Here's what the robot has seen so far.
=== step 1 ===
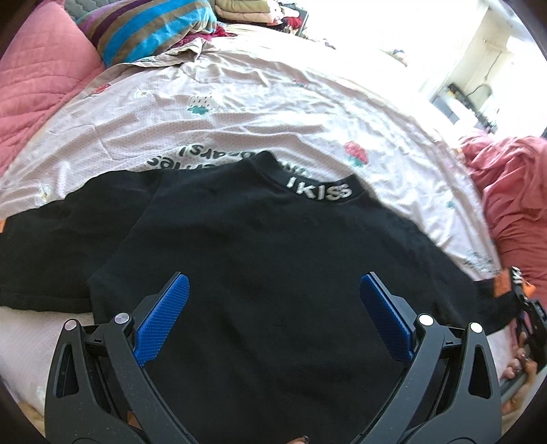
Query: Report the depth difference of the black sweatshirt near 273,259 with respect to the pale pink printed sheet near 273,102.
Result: -17.5 cm
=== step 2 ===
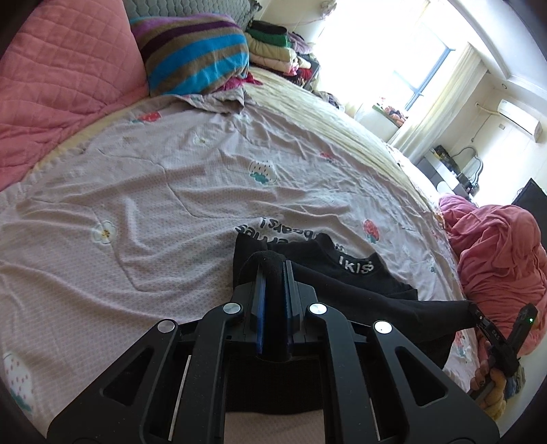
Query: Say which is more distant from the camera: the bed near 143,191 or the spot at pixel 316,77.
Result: the spot at pixel 316,77
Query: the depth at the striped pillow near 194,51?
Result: 42.6 cm
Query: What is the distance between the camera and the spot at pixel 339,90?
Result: 228.5 cm
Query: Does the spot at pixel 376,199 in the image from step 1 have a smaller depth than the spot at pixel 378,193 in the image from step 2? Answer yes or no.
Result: yes
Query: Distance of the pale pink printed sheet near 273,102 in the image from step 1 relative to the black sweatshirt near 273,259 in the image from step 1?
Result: 32.0 cm
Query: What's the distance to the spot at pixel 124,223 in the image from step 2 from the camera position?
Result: 21.0 cm
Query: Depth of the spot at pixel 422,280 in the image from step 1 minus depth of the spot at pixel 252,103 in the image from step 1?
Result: -12.2 cm
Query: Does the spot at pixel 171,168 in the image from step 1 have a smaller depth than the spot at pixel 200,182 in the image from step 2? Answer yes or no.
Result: yes
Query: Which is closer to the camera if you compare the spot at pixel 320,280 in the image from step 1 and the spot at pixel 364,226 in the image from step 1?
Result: the spot at pixel 320,280 in the image from step 1
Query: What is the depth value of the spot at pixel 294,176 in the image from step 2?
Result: 45.3 cm
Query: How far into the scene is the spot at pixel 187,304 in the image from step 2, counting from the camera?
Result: 19.2 cm
